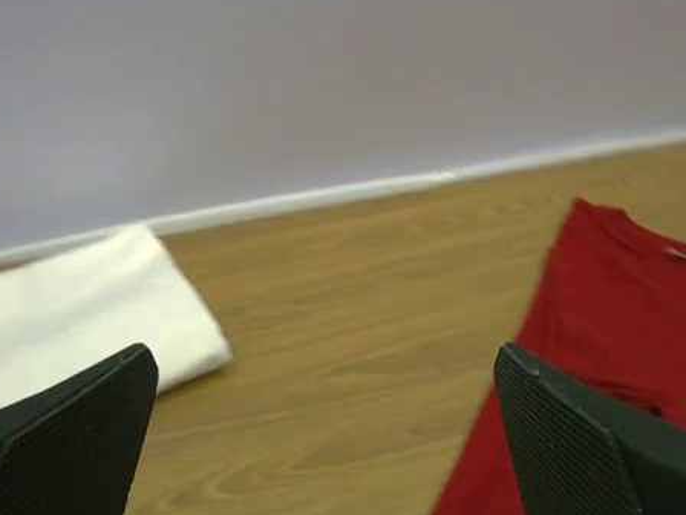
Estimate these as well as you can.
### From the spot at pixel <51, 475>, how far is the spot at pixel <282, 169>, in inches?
23.8 in

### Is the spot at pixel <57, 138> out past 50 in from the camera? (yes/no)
No

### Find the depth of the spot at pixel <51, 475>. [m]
0.097 m

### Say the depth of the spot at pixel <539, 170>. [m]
0.742 m

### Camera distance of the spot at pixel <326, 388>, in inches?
19.7 in

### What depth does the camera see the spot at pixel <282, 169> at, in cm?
68.6 cm

